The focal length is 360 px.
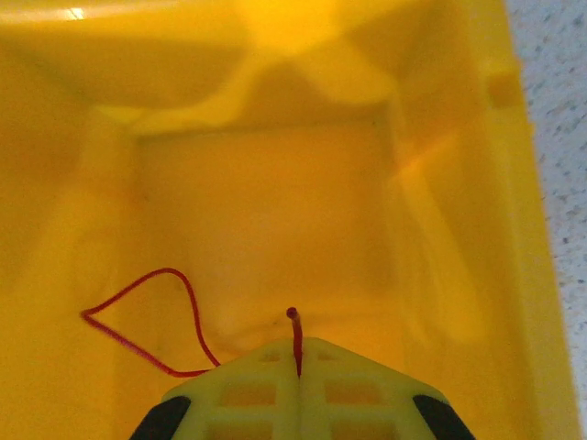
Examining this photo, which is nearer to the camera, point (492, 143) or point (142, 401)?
point (492, 143)

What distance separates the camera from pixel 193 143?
0.147m

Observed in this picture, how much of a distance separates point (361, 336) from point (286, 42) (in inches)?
4.19

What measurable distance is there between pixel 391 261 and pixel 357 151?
0.151 ft

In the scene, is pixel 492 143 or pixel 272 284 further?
pixel 272 284

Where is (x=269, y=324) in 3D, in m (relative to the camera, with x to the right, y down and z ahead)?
(-0.010, 0.039, 0.141)

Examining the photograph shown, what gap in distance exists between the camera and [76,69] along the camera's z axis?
0.091 metres

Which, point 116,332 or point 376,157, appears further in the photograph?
point 376,157

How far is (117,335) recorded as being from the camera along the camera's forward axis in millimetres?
116

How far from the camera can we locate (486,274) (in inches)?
3.03

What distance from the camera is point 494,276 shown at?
0.074m

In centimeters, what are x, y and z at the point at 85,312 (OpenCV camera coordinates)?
(-6.0, 2.6, 10.3)

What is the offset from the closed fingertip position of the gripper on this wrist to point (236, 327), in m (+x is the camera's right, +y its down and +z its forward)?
(-0.024, 0.006, 0.048)

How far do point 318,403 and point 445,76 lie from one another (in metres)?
0.075

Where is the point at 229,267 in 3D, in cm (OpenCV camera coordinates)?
(-2.6, 1.7, 14.3)

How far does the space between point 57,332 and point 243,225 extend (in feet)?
0.236

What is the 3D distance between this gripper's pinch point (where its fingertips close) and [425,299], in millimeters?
49

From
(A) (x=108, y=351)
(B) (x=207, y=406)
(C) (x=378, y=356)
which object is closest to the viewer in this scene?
(B) (x=207, y=406)

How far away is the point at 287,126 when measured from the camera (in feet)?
0.478

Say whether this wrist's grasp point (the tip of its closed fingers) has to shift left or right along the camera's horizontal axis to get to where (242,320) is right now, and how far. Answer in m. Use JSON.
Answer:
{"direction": "left", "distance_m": 0.022}

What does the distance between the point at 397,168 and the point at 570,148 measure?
8.0 centimetres

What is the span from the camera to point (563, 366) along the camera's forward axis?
66 mm

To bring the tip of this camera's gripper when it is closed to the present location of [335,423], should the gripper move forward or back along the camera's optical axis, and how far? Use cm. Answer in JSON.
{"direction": "back", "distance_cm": 3.5}

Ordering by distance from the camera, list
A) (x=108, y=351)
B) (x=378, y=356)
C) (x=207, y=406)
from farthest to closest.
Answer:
(x=378, y=356) > (x=108, y=351) > (x=207, y=406)

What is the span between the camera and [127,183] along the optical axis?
0.134 metres

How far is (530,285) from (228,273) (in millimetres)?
103

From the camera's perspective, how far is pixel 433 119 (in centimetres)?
9.3
